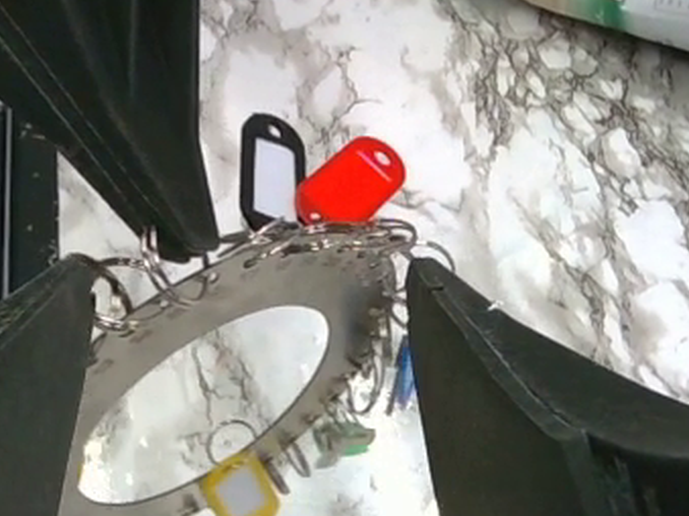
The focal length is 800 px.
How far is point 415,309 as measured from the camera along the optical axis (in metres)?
0.138

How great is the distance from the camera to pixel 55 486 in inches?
4.83

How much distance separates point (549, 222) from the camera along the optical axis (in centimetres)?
50.3

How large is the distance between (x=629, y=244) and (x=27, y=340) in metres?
0.441

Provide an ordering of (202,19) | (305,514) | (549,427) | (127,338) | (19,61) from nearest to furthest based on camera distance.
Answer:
(549,427)
(19,61)
(127,338)
(305,514)
(202,19)

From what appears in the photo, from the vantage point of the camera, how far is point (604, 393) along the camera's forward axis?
8.8cm

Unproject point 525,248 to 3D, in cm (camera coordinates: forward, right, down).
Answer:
(49.3, 10.8, -0.7)

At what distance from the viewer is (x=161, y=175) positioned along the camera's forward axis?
0.561ft

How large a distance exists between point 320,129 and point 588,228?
18.3 centimetres

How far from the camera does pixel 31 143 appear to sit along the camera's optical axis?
1.767 feet

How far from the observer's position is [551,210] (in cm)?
50.8

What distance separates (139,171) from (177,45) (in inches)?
1.71

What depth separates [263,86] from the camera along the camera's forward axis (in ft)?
1.843

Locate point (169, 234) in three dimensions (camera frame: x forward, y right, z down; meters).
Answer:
(0.176, -0.039, -0.005)

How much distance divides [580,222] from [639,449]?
45.6cm

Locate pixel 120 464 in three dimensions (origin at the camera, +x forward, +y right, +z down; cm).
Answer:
(42.5, -11.8, 10.8)

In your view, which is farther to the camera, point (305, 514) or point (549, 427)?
point (305, 514)

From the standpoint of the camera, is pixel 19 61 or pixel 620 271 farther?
pixel 620 271

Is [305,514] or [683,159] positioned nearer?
[305,514]

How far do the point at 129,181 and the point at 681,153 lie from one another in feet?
1.477

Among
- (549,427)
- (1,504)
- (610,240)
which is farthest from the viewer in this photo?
(610,240)

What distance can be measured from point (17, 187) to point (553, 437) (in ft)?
1.672

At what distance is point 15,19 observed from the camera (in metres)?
0.150
